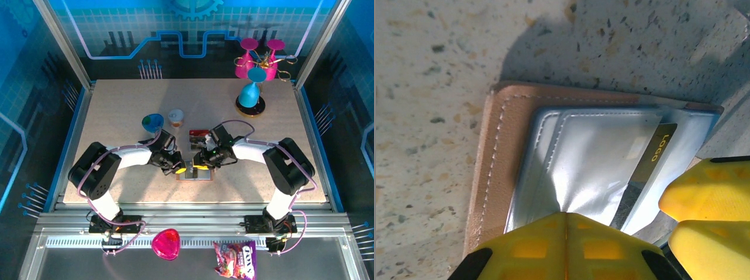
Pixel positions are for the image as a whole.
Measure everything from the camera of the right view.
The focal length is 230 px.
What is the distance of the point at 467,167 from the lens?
0.064 metres

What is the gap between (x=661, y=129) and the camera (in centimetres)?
11.3

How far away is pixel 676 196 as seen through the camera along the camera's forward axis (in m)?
0.117

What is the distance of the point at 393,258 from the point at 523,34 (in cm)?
7.2

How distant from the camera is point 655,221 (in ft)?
0.781

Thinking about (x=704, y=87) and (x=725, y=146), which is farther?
(x=725, y=146)

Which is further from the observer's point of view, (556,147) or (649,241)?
(649,241)

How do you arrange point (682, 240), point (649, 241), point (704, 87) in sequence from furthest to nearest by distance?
point (649, 241)
point (704, 87)
point (682, 240)

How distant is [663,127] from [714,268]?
61mm

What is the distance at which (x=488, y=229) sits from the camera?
0.079 m

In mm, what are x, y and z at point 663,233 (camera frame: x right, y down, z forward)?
(136, 126, 308)

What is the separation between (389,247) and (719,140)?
249mm

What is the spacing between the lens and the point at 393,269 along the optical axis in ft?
0.222

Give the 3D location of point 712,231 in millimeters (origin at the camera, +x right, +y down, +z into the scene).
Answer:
(57, 35, 87)

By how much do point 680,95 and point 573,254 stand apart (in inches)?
3.82

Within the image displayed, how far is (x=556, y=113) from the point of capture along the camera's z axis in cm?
6.7

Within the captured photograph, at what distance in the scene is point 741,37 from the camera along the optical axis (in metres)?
0.122
